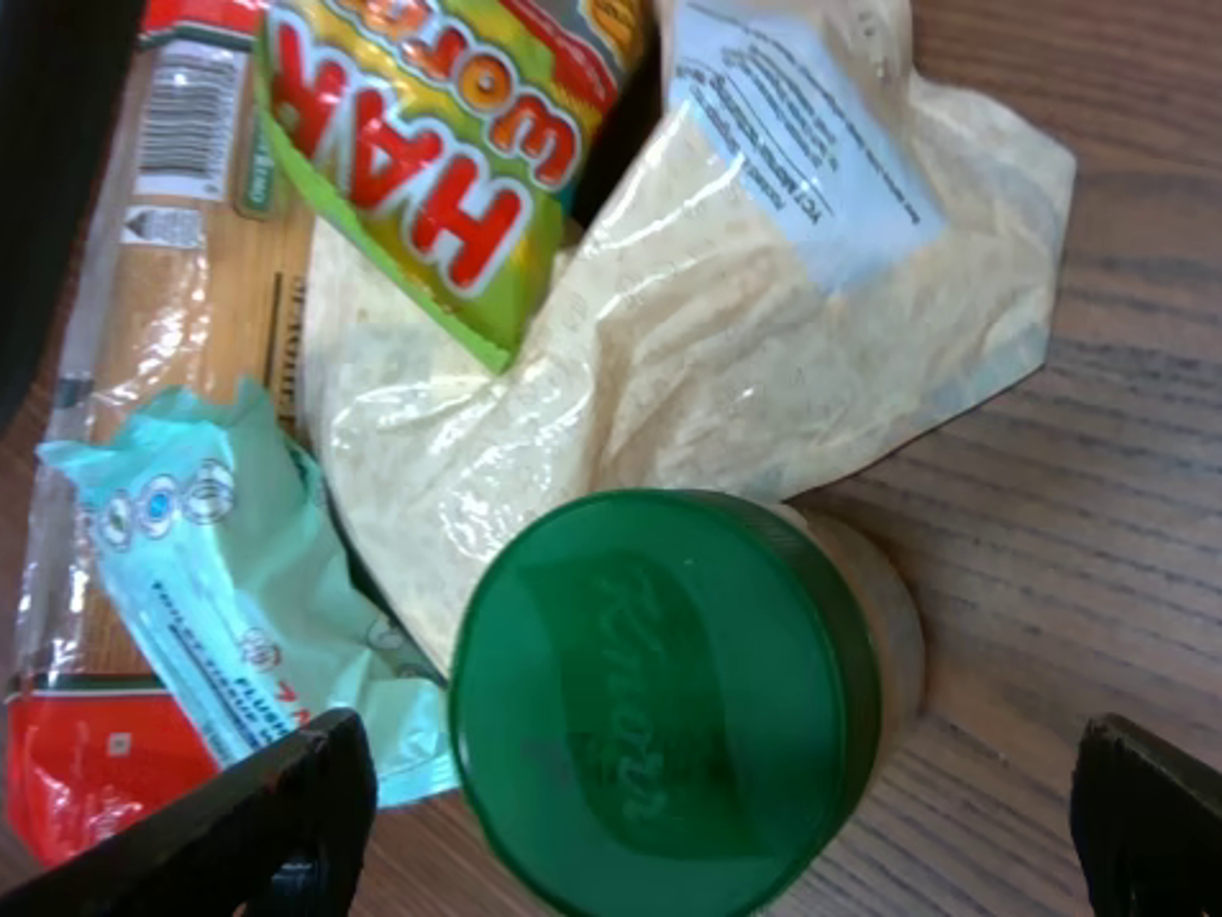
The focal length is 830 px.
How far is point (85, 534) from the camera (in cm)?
21.6
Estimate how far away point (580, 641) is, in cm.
12.6
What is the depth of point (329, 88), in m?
0.160
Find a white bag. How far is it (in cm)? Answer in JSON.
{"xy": [803, 300], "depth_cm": 16.8}
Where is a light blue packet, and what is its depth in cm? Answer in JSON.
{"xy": [267, 644], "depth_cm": 18.3}
